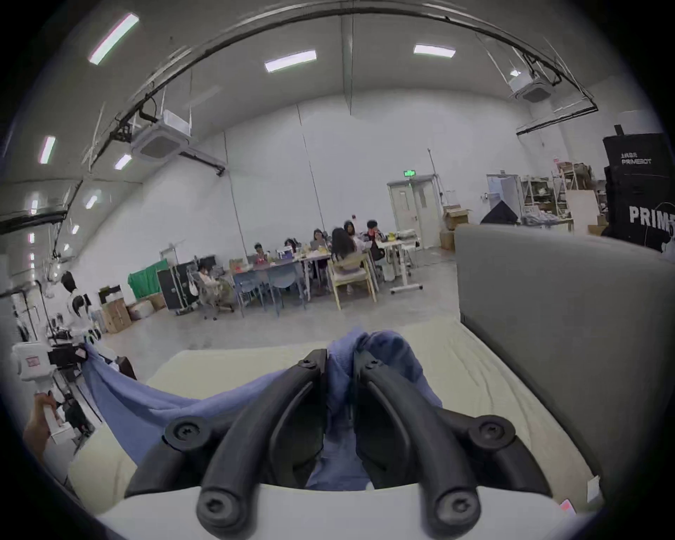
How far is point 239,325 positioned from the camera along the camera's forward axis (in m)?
2.882

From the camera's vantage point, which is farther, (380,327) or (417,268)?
(417,268)

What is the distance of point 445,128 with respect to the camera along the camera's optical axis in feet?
15.944

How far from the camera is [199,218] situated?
18.597 ft

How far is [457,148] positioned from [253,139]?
21.717 feet

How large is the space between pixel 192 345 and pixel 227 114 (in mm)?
6241

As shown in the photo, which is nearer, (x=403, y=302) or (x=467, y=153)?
(x=403, y=302)

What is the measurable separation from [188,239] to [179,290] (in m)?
2.755

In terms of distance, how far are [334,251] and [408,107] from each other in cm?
592.8

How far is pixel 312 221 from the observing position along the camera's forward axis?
5.644m

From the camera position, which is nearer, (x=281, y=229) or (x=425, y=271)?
(x=425, y=271)

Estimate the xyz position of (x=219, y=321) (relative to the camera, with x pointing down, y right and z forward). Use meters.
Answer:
(0.953, -2.183, 3.223)

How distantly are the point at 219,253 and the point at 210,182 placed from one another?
245.7 cm

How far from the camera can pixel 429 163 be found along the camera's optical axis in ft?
16.984

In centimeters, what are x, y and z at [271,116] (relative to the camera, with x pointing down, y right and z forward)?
(-492.8, -210.6, 494.0)

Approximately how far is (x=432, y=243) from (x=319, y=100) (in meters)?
5.863

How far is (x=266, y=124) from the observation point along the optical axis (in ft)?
16.432

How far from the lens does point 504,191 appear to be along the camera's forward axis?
5323 mm

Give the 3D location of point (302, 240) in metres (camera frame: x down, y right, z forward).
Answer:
(-0.881, -1.013, 5.765)

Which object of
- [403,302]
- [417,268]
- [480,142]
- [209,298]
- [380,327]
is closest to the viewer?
[380,327]

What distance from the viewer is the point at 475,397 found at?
0.468 metres

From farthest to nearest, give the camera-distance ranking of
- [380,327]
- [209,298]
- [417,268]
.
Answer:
[417,268] > [209,298] > [380,327]

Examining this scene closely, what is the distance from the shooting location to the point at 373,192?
5.431 m
